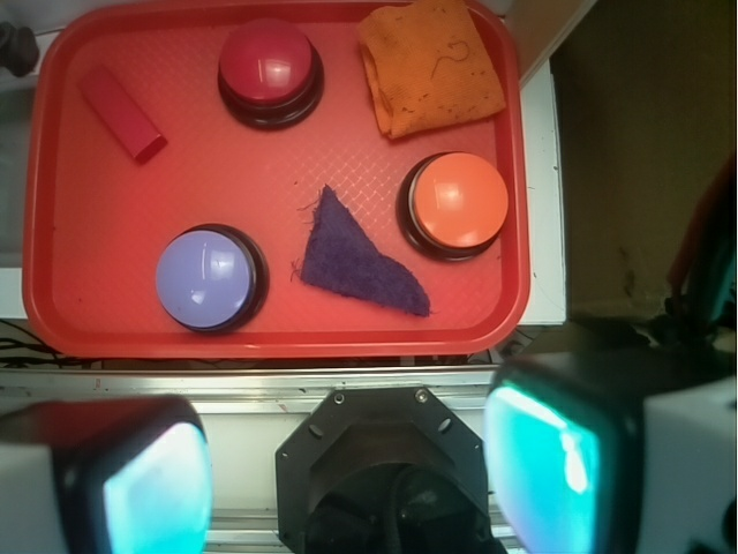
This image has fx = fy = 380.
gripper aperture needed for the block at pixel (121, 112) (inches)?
1.2
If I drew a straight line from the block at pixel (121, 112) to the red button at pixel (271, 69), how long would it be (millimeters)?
130
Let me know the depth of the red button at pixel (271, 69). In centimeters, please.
27.3
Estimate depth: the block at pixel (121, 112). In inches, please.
11.6
